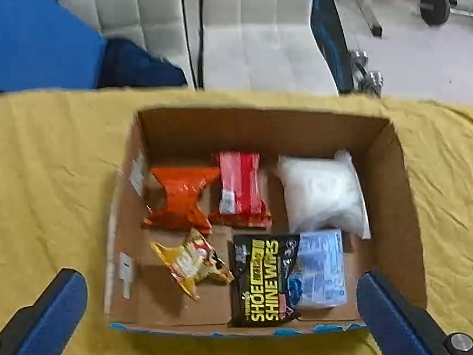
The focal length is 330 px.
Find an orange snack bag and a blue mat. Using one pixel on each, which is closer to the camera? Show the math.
Orange snack bag: pixel (183, 199), depth ≈ 38.3 cm
Blue mat: pixel (18, 34), depth ≈ 56.2 cm
Compare the depths: 38.3 < 56.2
Answer: orange snack bag
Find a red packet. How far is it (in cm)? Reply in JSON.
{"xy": [242, 191], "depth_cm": 41.2}
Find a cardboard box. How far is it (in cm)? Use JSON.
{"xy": [402, 185], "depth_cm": 35.6}
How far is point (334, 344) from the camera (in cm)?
35.6
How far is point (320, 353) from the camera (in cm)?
35.1
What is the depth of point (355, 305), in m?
0.376
